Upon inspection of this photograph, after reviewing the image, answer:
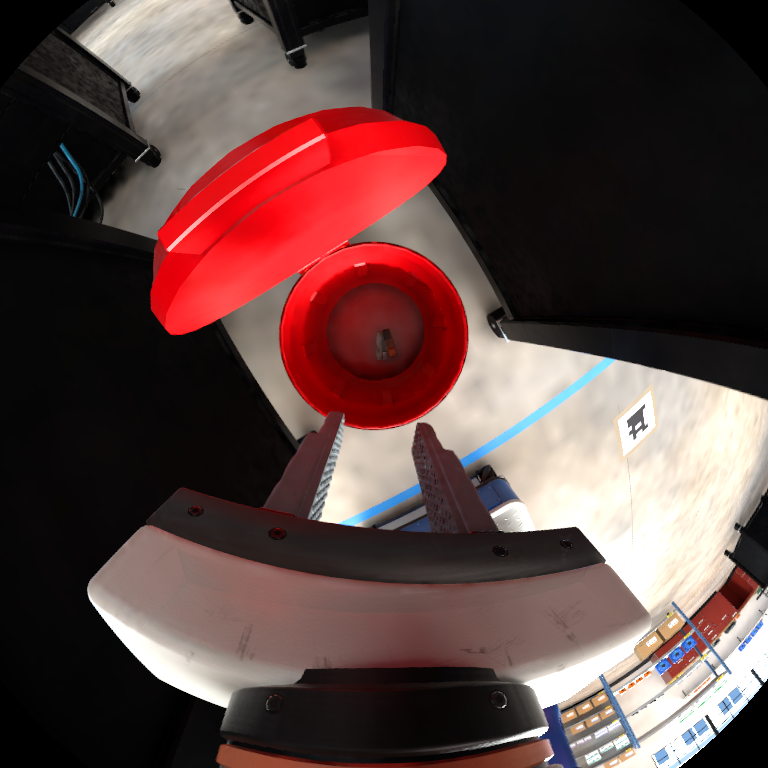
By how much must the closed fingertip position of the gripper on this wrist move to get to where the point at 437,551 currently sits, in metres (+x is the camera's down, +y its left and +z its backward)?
(0.008, -0.017, 0.140)

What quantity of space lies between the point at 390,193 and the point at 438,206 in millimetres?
634

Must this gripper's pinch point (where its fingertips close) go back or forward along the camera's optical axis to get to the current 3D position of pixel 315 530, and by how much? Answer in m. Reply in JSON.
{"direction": "back", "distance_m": 0.138}

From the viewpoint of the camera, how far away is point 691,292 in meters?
0.172

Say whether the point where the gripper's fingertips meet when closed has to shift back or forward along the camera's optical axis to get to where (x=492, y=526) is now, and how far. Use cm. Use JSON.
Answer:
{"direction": "back", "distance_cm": 11.3}

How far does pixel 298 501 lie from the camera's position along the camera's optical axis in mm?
93

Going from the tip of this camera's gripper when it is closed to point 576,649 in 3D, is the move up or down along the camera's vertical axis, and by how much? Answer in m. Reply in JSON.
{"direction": "down", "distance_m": 0.018}

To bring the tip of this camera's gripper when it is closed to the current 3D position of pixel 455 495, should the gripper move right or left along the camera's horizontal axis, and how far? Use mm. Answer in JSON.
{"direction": "right", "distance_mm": 33}

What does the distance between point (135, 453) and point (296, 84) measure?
1.260 metres

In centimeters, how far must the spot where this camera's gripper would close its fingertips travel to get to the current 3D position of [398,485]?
80.7

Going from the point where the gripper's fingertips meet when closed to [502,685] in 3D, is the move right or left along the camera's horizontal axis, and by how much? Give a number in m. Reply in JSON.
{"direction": "right", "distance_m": 0.022}

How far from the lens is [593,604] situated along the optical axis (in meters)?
0.042

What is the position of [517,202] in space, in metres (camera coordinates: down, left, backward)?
(-0.304, -0.223, -0.387)

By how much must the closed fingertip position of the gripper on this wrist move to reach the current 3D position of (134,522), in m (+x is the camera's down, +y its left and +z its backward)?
(0.130, 0.294, -0.024)

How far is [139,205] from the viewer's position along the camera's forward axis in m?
0.711

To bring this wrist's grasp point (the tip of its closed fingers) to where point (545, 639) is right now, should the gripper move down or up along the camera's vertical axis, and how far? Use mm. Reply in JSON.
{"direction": "down", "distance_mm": 16}

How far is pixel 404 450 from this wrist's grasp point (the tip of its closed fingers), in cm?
74.2

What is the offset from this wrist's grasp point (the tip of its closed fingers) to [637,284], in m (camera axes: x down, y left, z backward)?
(-0.159, -0.320, -0.046)

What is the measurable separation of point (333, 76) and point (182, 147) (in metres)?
0.637

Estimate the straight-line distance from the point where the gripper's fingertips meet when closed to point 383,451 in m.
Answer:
0.739
